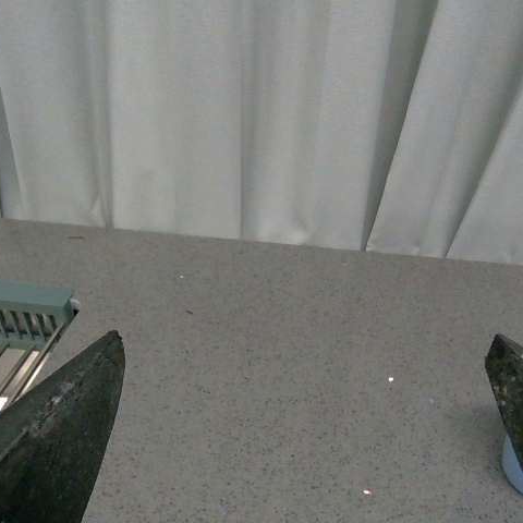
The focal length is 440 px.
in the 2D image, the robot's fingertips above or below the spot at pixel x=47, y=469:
Above.
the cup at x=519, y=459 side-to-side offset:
Right: 4.3cm.
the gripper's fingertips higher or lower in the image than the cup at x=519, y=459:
Higher.
